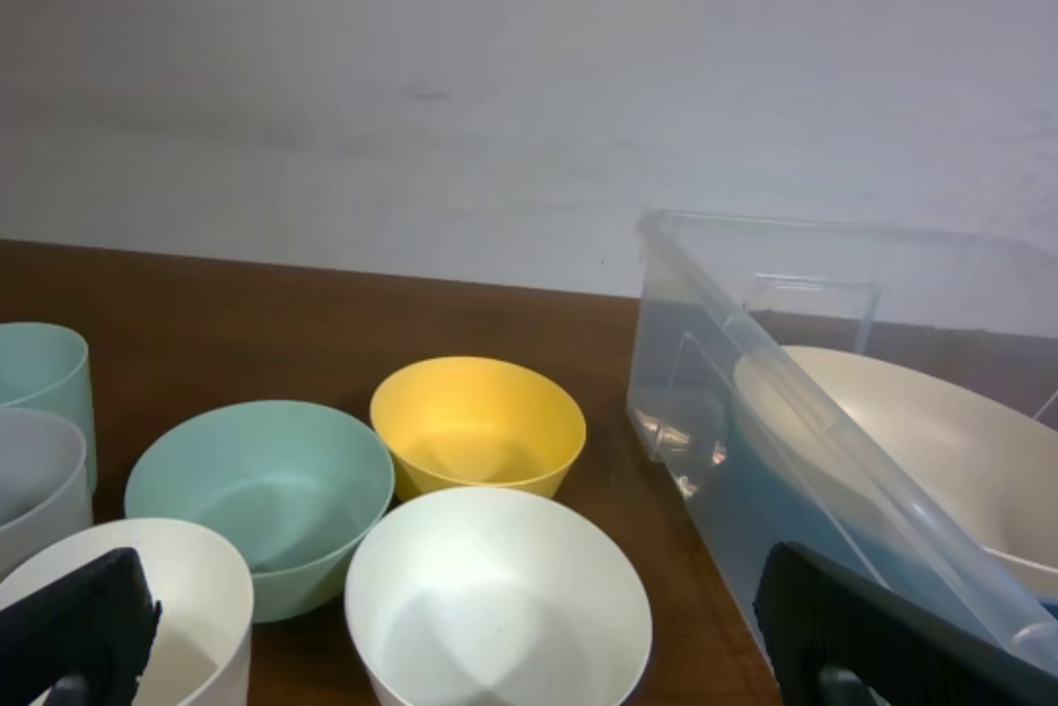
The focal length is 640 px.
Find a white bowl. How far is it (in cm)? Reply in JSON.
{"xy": [502, 614], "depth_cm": 28.7}
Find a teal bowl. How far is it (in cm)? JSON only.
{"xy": [271, 471], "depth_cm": 34.8}
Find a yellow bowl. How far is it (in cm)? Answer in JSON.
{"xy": [480, 424], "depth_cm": 41.0}
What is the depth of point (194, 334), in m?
0.49
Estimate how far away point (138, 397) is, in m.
0.42
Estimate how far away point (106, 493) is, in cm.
34.2
